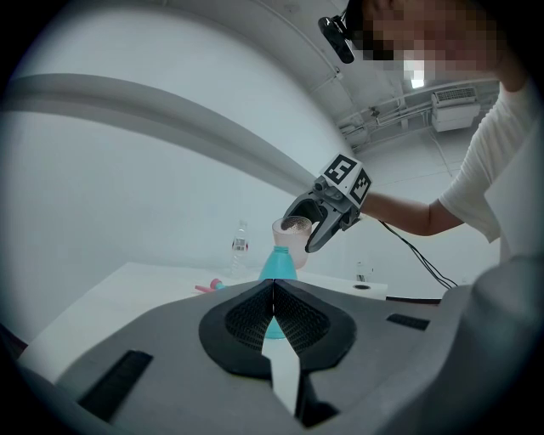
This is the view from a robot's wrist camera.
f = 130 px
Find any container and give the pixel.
column 278, row 263
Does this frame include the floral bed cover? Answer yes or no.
No
